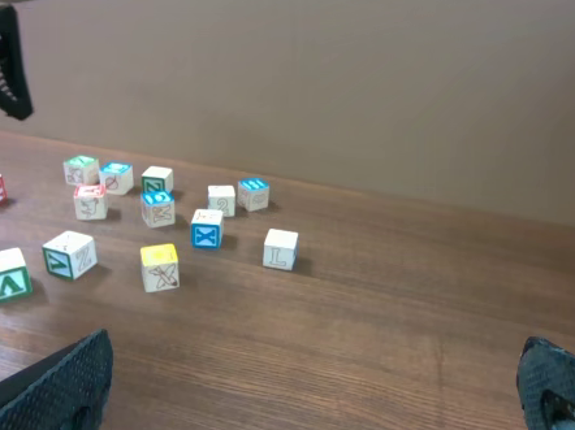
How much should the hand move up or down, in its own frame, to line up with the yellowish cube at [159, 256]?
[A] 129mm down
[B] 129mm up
A
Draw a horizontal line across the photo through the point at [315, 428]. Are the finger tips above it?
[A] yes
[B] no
A
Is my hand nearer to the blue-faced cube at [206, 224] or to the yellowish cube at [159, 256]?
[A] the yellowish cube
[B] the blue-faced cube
A
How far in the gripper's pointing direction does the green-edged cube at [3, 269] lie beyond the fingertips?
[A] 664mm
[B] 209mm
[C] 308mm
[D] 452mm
B
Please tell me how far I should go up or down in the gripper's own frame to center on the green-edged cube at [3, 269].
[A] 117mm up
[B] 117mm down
B
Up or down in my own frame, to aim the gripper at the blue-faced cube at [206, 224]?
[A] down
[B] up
A
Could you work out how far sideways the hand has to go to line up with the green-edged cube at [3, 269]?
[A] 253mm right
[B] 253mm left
B
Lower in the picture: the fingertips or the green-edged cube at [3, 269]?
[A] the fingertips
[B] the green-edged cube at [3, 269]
A
